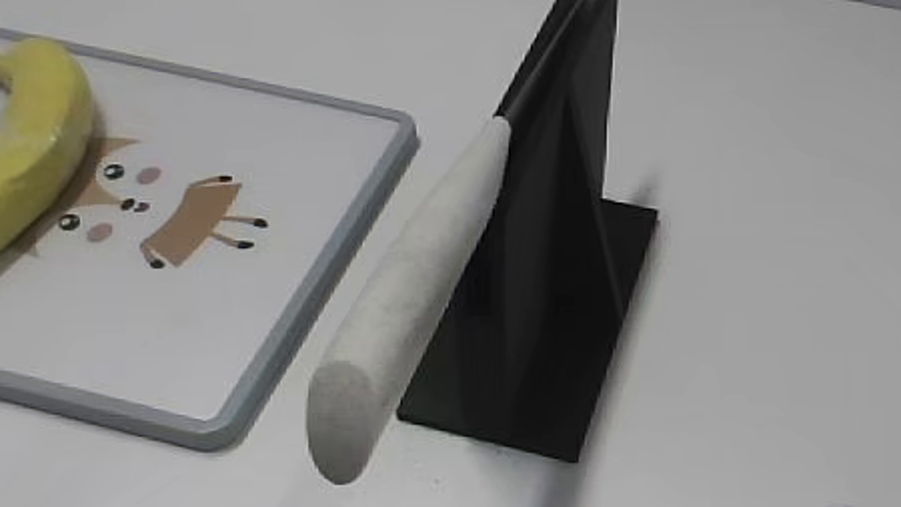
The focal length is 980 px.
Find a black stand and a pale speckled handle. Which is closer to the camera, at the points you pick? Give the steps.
Black stand: pixel (515, 367), depth ≈ 37.9 cm
Pale speckled handle: pixel (367, 367), depth ≈ 23.1 cm
Comparison: 23.1 < 37.9
Closer: pale speckled handle
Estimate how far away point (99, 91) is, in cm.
51.6
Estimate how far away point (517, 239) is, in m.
0.333
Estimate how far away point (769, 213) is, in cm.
48.2
